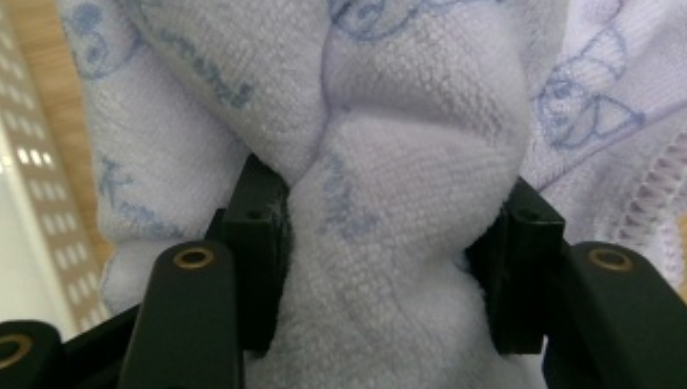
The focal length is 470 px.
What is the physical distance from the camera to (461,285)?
84 millimetres

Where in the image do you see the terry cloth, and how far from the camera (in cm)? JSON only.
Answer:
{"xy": [407, 133], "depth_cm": 7.5}

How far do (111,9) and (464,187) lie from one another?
7.1cm

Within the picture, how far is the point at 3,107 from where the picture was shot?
0.17m

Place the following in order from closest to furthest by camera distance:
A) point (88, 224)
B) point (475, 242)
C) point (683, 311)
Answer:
point (683, 311), point (475, 242), point (88, 224)

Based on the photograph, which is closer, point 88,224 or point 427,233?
point 427,233

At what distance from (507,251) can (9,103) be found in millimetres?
189

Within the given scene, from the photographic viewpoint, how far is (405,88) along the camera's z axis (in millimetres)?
73

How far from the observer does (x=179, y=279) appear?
6.8cm

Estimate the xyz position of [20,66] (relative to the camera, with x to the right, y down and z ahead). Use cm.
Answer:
(-15.5, -6.2, 21.5)

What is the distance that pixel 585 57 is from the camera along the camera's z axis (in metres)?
0.10

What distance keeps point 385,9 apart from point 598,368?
0.06m

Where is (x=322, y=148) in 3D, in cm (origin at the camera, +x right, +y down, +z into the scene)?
(-0.4, -0.8, 8.2)

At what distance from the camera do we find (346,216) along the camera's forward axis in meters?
0.08

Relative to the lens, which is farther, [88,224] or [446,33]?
[88,224]

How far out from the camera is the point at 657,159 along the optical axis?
0.10 meters

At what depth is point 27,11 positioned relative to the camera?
22.8 centimetres

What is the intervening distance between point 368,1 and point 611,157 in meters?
0.07
